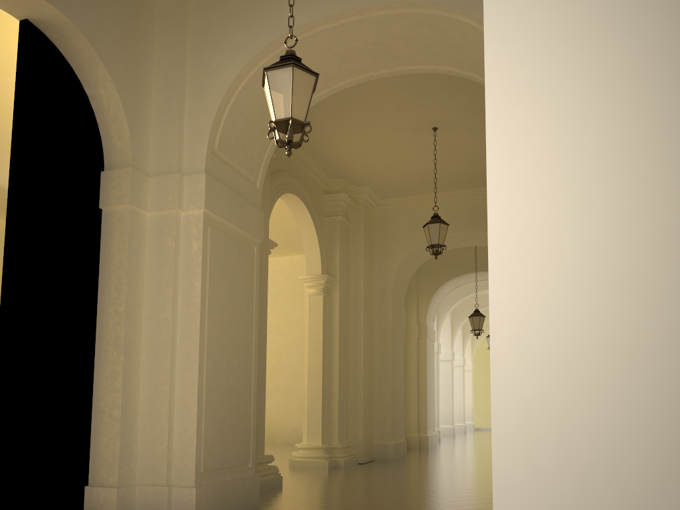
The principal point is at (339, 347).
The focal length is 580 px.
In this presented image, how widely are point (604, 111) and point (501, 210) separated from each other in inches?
9.7

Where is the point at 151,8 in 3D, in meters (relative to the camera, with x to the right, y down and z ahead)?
(-2.28, -4.11, 7.04)

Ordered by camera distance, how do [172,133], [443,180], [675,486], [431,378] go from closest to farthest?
[675,486] → [172,133] → [443,180] → [431,378]

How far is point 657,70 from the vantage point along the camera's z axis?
103cm

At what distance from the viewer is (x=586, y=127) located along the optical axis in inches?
41.7

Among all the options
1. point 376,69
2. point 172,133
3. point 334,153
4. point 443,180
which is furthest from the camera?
point 443,180

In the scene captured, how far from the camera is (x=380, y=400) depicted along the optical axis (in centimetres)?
1456

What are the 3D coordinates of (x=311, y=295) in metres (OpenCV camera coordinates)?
(-0.64, -1.17, 13.13)

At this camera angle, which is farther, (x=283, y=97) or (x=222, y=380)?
(x=222, y=380)

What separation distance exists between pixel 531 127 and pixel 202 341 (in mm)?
5875

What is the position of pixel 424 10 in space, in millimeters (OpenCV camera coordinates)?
(902, -3616, 6242)

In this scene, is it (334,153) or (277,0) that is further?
(334,153)

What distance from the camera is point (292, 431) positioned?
2016cm

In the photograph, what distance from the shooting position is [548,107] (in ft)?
3.56

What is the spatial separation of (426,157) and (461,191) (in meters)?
2.20

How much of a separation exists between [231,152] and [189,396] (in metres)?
3.10

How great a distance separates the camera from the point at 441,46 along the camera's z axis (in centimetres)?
676

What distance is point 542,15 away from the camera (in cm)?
111

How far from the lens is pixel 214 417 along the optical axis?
683cm

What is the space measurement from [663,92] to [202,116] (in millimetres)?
6636

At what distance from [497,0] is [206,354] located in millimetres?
5912

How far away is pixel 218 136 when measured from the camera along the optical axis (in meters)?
6.98

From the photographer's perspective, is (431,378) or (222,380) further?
(431,378)
